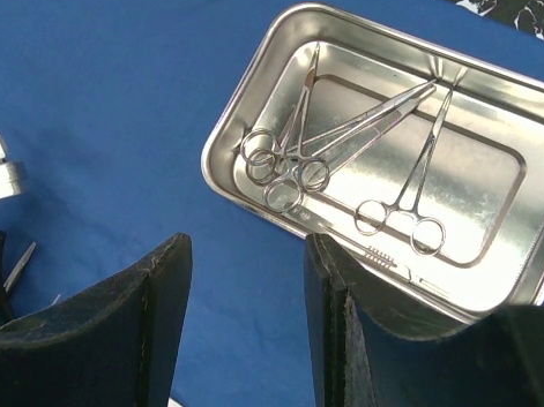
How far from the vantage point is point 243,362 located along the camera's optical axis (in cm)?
33.9

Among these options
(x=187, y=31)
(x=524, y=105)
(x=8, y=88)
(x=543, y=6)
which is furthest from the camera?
(x=8, y=88)

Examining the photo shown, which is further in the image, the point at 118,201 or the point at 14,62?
the point at 14,62

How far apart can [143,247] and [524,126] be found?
0.305 meters

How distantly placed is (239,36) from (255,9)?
2.7 cm

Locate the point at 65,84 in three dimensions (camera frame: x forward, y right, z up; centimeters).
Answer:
(42.2, -19.5, 11.2)

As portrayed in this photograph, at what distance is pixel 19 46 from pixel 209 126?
229 mm

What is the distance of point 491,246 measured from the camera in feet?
1.033

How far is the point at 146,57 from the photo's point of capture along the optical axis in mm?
406

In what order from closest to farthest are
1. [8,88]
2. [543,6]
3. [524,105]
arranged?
[524,105], [543,6], [8,88]

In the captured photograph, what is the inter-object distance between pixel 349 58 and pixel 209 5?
0.137m

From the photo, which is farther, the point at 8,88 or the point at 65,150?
the point at 8,88

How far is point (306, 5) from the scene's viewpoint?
0.330 m

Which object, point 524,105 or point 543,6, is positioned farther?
point 543,6

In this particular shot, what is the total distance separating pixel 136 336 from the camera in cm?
8.8

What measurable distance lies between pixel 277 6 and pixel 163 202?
192mm

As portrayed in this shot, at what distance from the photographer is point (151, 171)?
0.386 metres

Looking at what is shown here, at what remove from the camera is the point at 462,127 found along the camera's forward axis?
0.332 m

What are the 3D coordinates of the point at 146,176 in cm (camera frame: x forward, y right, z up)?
(38.6, -10.7, 2.3)

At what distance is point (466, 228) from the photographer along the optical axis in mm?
320

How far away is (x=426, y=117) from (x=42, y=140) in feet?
1.112

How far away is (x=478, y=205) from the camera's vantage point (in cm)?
32.1

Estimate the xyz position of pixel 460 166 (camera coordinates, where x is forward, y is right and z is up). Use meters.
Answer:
(0.328, 0.136, 0.027)
